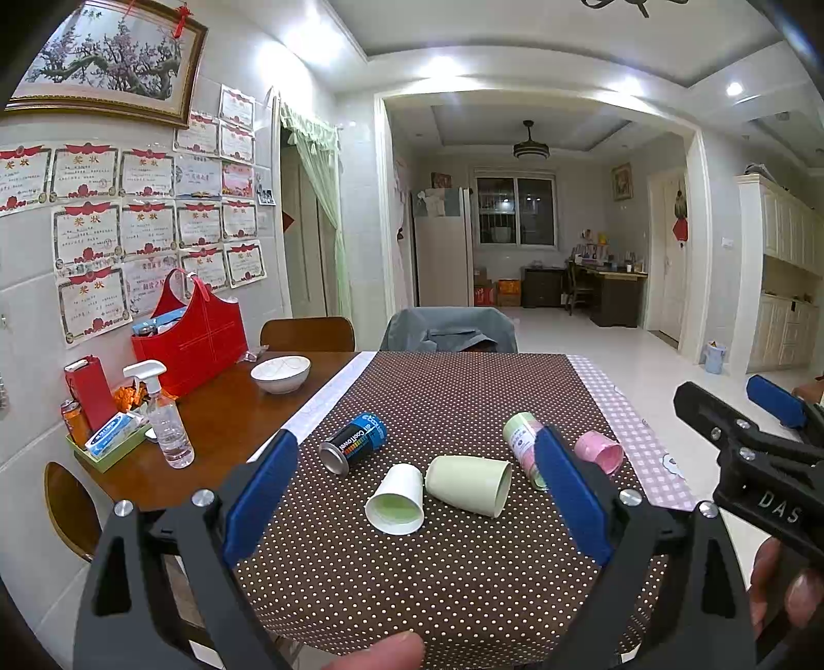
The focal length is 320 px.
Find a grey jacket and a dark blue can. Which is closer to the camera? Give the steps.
Grey jacket: at (448, 330), depth ≈ 123.3 cm
Dark blue can: at (355, 442), depth ≈ 48.6 cm
Compare the depths: 48.6 < 123.3
Answer: dark blue can
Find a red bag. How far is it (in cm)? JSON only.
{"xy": [192, 339], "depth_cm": 81.0}
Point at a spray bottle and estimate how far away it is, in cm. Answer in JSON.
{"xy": [164, 418], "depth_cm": 45.2}
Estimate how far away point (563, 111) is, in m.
2.670
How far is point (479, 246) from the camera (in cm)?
509.9
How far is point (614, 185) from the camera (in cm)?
383.0
